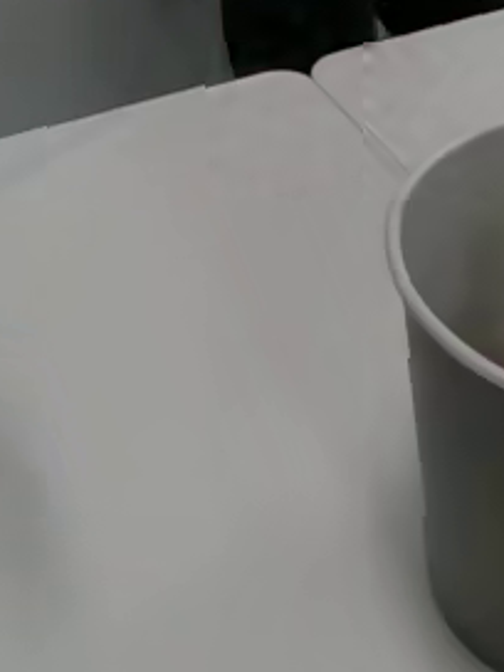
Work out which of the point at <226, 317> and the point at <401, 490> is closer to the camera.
the point at <401, 490>

